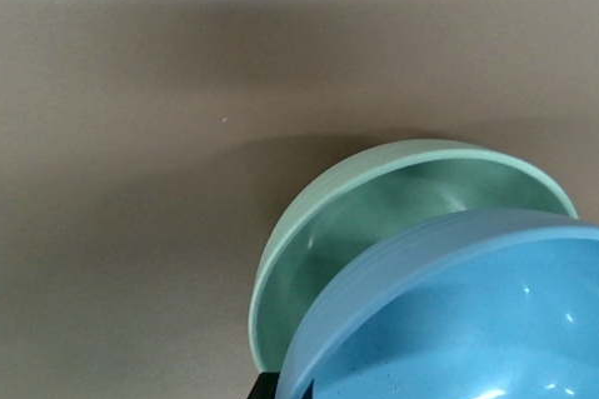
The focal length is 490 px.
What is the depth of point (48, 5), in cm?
16.7
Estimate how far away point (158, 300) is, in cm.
23.7
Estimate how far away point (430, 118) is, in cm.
21.9
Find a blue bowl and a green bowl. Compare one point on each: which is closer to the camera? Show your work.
Blue bowl: at (508, 352), depth ≈ 17.8 cm
Green bowl: at (327, 244), depth ≈ 22.6 cm
Comparison: 17.8 < 22.6
Answer: blue bowl
